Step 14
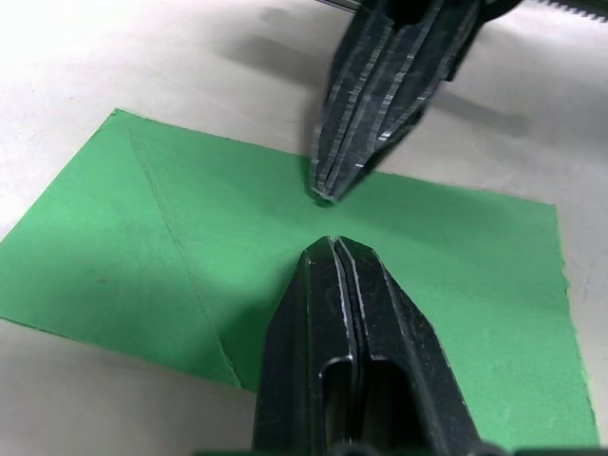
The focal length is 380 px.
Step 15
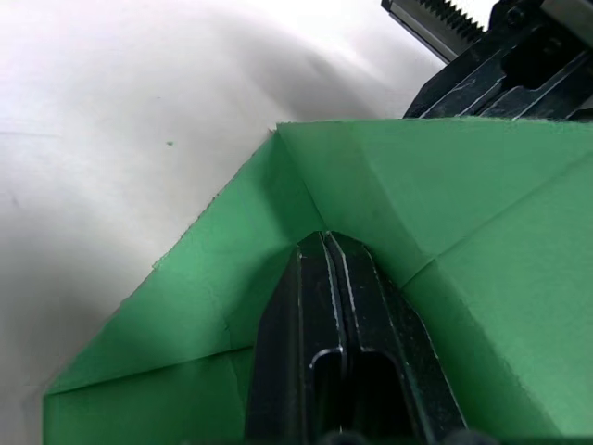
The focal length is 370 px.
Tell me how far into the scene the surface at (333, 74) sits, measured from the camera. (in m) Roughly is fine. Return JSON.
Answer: {"result_m": 0.18}
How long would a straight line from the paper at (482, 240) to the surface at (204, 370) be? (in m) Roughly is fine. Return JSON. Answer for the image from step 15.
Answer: {"result_m": 0.06}
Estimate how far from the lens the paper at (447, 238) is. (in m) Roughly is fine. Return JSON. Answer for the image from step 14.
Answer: {"result_m": 0.11}
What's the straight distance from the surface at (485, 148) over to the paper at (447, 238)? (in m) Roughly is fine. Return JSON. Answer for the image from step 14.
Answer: {"result_m": 0.05}
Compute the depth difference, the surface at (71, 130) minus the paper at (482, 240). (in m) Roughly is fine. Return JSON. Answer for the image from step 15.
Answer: {"result_m": 0.04}
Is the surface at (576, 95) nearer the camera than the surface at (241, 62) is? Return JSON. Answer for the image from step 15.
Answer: {"result": true}
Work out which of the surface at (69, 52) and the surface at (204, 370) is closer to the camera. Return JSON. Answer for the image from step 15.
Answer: {"result": "surface at (204, 370)"}
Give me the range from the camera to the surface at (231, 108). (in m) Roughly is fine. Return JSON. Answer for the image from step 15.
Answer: {"result_m": 0.14}
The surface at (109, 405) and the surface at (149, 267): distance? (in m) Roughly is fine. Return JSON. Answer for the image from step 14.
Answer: {"result_m": 0.03}
